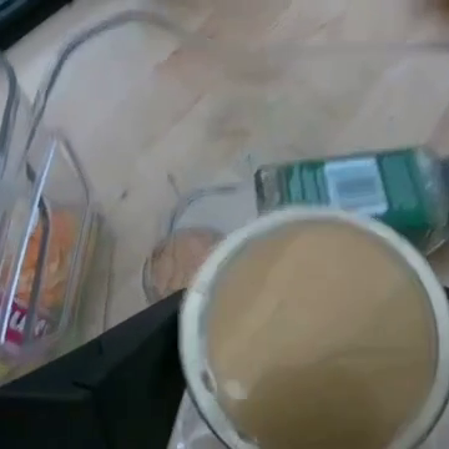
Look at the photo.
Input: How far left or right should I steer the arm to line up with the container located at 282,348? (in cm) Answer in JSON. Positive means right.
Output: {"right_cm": -0.8}
